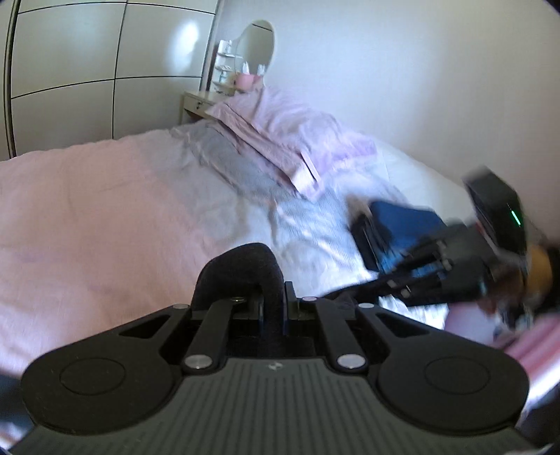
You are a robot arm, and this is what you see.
**Question:** white wardrobe visible?
**Answer:** yes

**Question:** At which pixel can you see a pink cover, and how far away, in cm? Don't guess: give "NOT_FOUND" if it isn't shown.
**Answer:** (105,217), 61.9cm

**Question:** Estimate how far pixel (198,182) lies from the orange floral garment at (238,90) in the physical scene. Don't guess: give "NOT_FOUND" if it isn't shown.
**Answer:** NOT_FOUND

